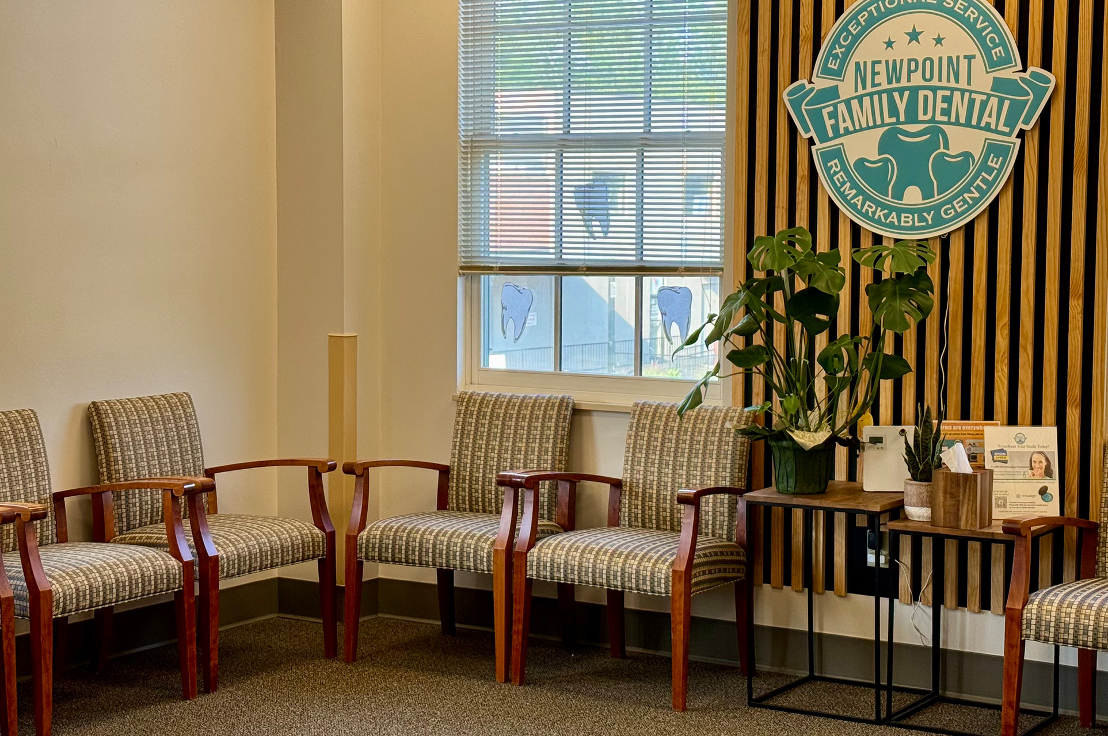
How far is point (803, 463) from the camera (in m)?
4.031
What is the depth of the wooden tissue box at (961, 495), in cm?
369.1
